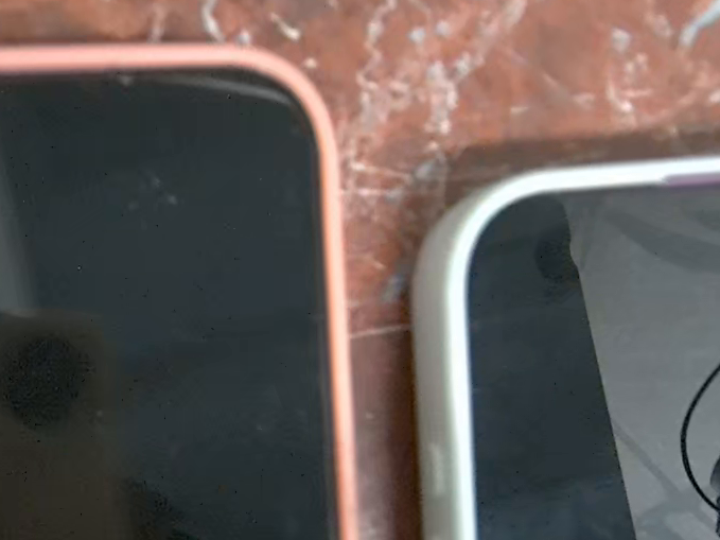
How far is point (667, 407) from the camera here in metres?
0.112

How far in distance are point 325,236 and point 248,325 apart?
0.015 metres

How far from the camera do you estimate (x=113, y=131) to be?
0.091m

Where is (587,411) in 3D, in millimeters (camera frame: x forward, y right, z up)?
(107, 27, -18)

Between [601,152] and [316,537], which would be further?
[601,152]

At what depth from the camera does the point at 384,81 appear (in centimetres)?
11.3

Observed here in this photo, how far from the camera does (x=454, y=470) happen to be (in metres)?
0.099

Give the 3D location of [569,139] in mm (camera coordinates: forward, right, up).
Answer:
(123, 27, 16)

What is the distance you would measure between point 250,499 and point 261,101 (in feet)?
0.157

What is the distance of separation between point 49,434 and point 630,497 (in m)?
0.076

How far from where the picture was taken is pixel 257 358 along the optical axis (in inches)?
3.61

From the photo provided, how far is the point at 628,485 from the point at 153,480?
0.204 feet

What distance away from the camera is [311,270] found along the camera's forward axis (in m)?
0.096

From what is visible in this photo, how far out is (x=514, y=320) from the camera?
0.104 m

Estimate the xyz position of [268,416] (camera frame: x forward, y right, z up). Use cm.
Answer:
(9.1, -1.1, -1.7)

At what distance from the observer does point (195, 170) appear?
0.304 feet

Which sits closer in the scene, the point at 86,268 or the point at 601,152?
the point at 86,268

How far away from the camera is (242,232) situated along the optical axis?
0.093 meters

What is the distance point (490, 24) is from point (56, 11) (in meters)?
0.061
